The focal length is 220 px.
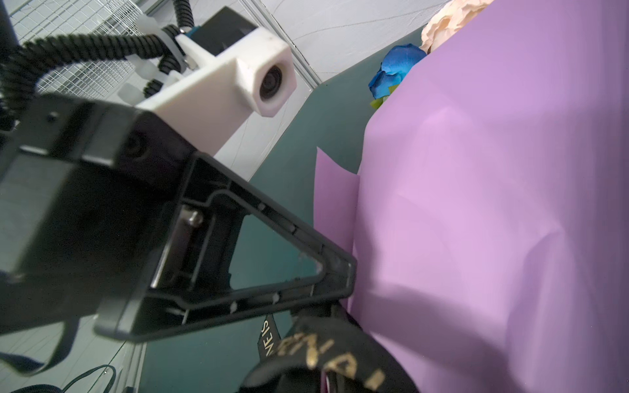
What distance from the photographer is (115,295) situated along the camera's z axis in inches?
3.02

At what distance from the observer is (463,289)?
0.077 metres

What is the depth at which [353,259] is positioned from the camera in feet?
0.308

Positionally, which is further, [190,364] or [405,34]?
[405,34]

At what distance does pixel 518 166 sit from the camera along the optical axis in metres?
0.076

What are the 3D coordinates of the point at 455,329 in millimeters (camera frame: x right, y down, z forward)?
(46, 45, 76)

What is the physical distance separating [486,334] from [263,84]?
142 millimetres

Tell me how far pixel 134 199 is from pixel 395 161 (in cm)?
11.4

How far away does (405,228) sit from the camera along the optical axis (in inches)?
3.89

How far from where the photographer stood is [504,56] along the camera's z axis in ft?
0.309

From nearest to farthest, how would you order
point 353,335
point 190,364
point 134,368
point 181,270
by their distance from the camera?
point 353,335 < point 181,270 < point 190,364 < point 134,368

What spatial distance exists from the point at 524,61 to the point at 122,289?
172 millimetres

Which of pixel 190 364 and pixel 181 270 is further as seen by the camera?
pixel 190 364

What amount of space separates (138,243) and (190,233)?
0.059 feet

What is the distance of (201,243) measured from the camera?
9.1 centimetres

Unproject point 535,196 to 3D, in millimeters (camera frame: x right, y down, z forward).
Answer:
(68, 1, 70)

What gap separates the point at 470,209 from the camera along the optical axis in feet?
0.269
